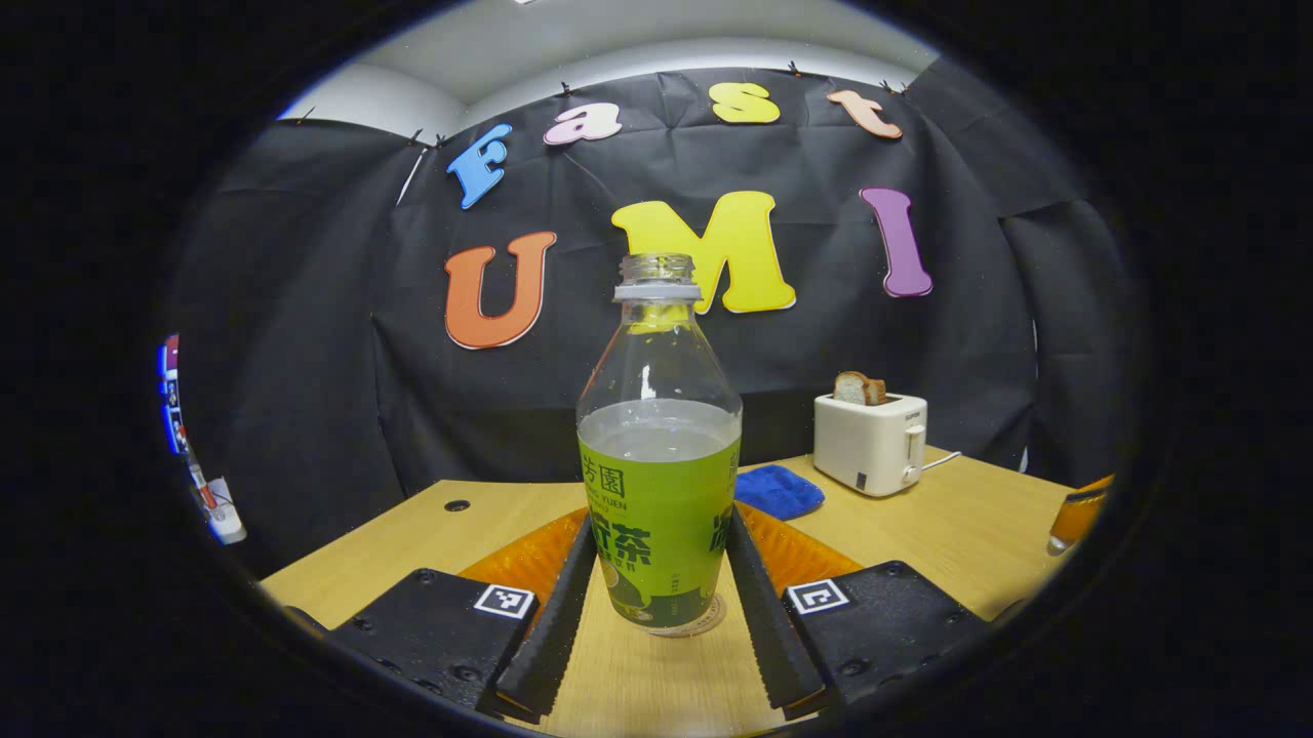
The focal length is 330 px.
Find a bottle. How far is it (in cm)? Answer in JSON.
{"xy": [659, 413], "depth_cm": 9.1}
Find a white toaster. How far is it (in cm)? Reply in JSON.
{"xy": [868, 454], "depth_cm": 37.7}
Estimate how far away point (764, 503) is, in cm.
41.1
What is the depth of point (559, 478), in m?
0.617
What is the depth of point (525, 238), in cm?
63.2
